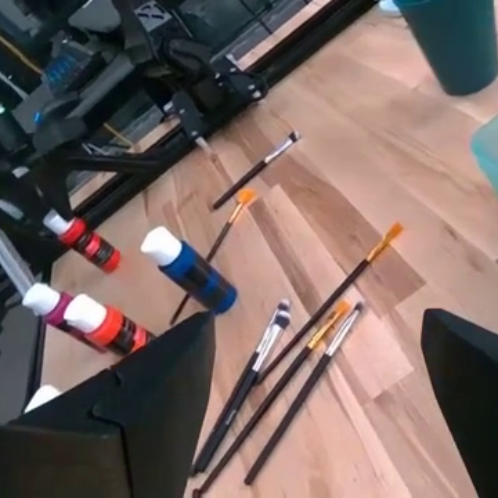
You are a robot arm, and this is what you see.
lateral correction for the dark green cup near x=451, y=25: right: 129 mm
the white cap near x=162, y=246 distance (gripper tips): 285 mm
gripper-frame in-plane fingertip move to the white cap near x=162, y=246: left: 112 mm, down: 74 mm
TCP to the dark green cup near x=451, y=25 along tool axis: 318 mm
